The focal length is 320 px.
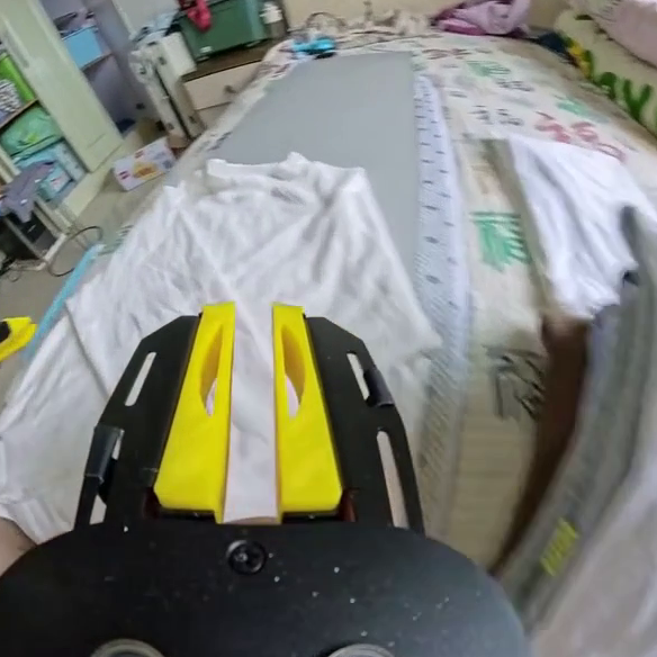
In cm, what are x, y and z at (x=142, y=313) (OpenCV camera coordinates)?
(-26.0, -2.0, 39.4)

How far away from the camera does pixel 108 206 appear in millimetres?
1667

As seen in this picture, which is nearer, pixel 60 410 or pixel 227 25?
pixel 60 410

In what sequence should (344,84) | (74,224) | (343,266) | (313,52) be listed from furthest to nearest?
(74,224) → (313,52) → (344,84) → (343,266)

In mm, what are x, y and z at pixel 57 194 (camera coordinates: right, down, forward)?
(-1891, -979, 1583)

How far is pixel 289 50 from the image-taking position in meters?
1.19

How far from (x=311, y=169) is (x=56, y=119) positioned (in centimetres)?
223.9

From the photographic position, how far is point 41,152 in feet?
4.36

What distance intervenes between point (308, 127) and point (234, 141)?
7.50 inches

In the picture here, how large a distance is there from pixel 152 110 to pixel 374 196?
2.64 meters

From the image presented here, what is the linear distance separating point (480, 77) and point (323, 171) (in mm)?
756

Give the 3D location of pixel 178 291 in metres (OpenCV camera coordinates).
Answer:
(-0.209, -0.051, 0.408)

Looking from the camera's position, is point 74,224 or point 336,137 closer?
point 336,137

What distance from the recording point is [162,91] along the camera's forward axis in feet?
4.86

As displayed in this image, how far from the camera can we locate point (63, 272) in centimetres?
139.1

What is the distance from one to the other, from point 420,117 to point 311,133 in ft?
0.82

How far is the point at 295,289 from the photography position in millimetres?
381

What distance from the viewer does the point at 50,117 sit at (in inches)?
49.78

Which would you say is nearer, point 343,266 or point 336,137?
point 343,266

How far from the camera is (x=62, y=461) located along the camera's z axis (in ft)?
0.91

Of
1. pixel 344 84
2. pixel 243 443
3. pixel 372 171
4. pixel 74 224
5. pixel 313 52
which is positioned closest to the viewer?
pixel 243 443

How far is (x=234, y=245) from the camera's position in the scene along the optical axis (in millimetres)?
443

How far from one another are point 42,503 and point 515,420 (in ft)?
1.77
